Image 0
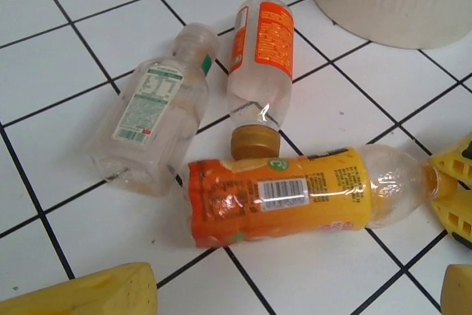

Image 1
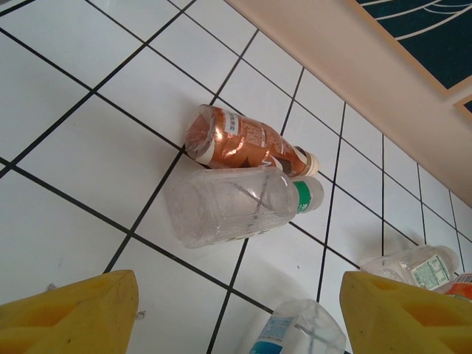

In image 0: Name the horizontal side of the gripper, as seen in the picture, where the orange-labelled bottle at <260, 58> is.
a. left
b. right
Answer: a.
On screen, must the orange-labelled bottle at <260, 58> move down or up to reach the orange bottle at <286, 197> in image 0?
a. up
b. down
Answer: b.
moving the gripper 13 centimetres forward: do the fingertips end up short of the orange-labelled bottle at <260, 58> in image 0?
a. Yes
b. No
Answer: a.
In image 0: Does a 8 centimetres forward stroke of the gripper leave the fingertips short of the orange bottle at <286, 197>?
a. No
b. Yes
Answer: b.
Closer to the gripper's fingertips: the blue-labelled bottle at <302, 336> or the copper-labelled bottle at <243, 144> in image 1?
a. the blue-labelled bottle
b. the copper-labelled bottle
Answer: a.
